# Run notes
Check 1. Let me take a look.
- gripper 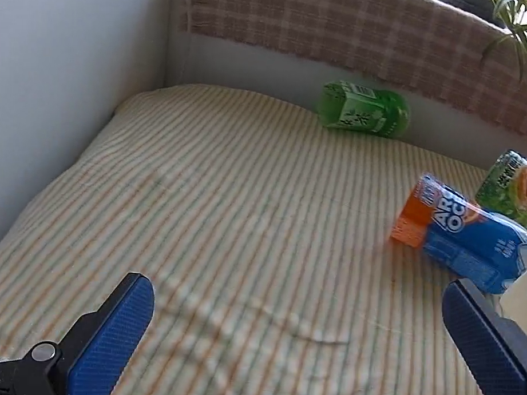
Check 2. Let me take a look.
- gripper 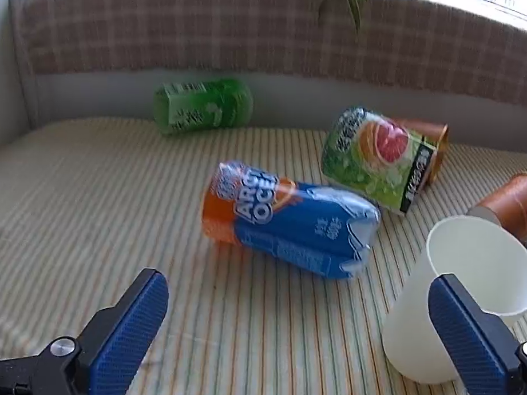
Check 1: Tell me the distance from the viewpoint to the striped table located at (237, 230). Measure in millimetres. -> 270
